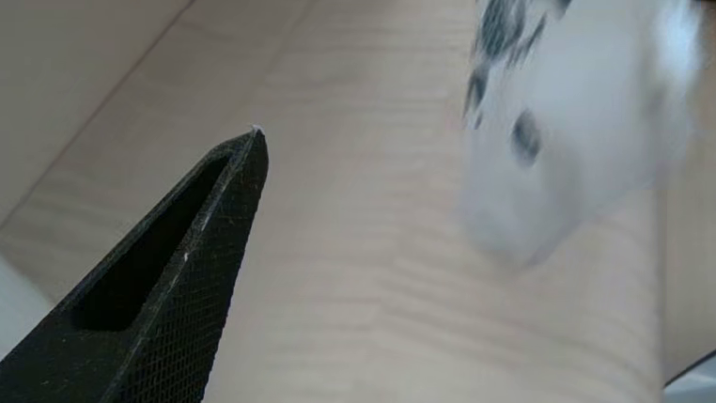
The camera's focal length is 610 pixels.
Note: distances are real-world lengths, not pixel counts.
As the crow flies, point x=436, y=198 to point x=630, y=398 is 13.7 cm.
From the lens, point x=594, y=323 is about 26.0 cm away.
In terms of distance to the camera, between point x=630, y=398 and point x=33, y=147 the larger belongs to point x=33, y=147.
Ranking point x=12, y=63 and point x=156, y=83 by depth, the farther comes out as point x=156, y=83.
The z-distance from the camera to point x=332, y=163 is 35.4 cm.
